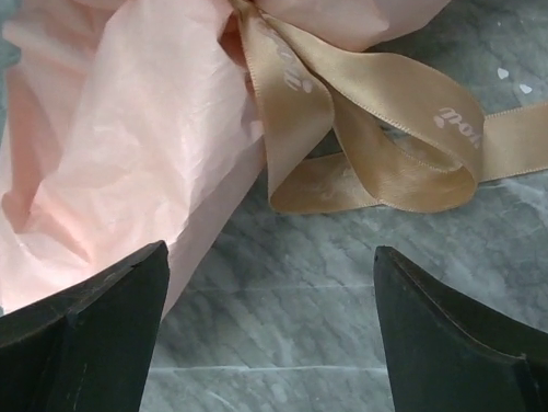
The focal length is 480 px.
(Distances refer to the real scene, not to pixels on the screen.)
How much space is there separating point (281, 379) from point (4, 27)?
0.200 meters

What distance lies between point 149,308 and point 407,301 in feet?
0.228

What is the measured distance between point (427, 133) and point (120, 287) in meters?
0.101

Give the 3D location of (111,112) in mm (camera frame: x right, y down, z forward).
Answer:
(-59, -34, 171)

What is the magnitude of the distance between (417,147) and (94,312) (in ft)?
0.490

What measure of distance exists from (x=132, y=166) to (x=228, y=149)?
0.040 metres

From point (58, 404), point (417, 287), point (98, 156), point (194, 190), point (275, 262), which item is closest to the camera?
point (58, 404)

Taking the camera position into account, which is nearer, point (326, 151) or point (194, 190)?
point (194, 190)

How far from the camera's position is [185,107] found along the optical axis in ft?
0.504

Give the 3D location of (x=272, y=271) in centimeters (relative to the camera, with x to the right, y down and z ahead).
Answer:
(0.0, 3.1, 22.9)

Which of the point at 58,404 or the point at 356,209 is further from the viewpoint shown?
the point at 356,209

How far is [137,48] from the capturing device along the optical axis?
162 millimetres

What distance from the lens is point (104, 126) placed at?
0.174 meters

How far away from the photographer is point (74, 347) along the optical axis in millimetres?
87

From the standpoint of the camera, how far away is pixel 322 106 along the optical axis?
0.162 m

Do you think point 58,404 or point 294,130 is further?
point 294,130

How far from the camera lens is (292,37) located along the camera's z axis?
156 millimetres

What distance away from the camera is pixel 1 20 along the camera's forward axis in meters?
0.264

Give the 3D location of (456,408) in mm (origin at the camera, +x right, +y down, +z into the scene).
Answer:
(30, 33, 77)

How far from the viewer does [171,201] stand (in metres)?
0.163

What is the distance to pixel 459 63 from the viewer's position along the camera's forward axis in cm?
19.1

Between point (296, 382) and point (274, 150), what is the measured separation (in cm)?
12.6

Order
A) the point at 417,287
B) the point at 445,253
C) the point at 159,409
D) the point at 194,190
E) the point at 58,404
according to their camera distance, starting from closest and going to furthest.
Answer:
the point at 58,404
the point at 417,287
the point at 194,190
the point at 445,253
the point at 159,409
